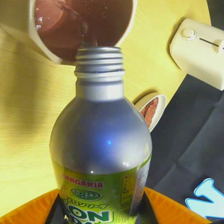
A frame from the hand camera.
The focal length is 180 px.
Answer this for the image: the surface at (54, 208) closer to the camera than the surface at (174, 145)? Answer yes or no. yes
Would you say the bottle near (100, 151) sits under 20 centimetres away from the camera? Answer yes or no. yes
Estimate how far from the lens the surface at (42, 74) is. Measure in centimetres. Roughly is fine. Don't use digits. twenty-four centimetres
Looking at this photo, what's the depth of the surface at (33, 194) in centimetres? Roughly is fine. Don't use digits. thirty-seven centimetres
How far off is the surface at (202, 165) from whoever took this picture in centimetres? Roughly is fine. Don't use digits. sixty-four centimetres
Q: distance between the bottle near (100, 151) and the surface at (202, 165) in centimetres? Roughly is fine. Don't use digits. seventy-one centimetres
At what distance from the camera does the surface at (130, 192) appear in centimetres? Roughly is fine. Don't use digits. ten centimetres
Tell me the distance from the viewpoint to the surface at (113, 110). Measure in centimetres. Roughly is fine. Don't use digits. nine centimetres
